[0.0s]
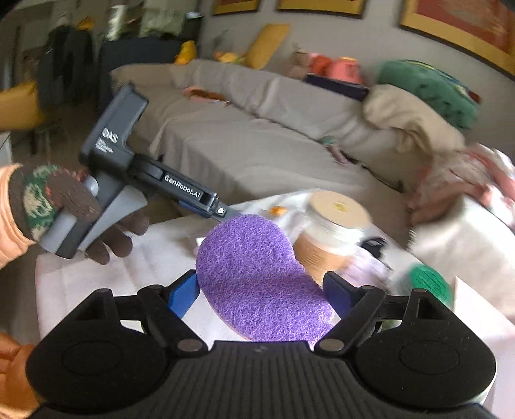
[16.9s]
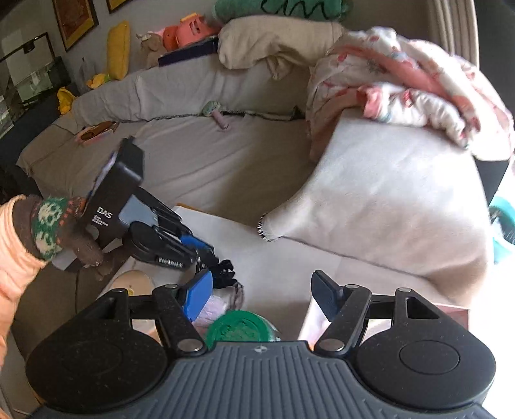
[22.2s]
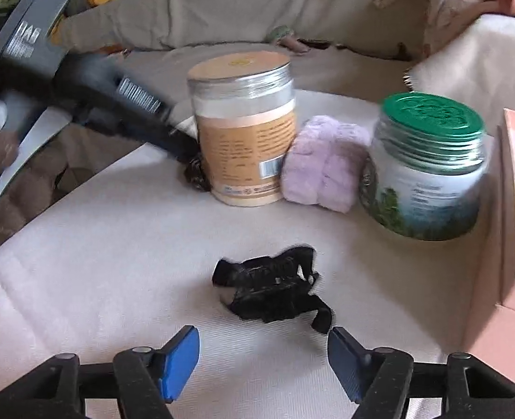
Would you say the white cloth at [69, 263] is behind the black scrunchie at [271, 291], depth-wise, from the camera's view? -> Yes.
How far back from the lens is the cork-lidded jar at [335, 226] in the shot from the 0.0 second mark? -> 24.4 cm.
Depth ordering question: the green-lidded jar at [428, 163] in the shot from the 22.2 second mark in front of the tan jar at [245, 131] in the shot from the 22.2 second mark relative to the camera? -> Yes.
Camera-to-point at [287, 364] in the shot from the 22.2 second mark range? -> 16.2 cm.
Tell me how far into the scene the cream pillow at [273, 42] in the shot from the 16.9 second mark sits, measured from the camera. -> 61.0 cm.
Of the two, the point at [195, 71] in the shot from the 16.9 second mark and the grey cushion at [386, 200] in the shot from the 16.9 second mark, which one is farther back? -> The point at [195, 71] in the shot from the 16.9 second mark.
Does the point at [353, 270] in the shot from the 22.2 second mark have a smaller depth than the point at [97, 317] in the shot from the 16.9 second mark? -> No.
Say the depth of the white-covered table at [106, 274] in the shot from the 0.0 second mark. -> 22.5 cm.
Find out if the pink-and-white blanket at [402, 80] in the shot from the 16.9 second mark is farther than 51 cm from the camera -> No.
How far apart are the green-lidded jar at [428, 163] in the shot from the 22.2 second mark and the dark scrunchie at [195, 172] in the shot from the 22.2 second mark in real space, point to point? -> 17.7 cm.
